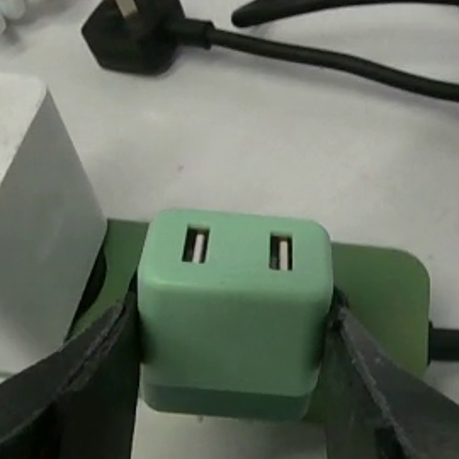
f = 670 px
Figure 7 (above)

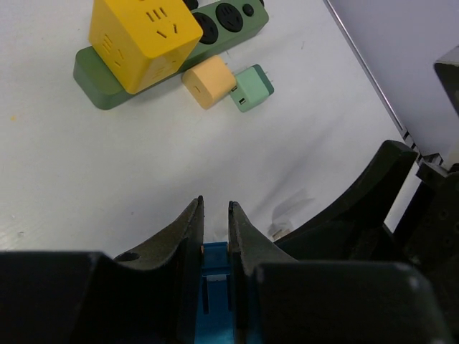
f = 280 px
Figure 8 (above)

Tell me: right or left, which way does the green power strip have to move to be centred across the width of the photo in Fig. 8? right
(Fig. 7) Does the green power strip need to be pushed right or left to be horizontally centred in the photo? left
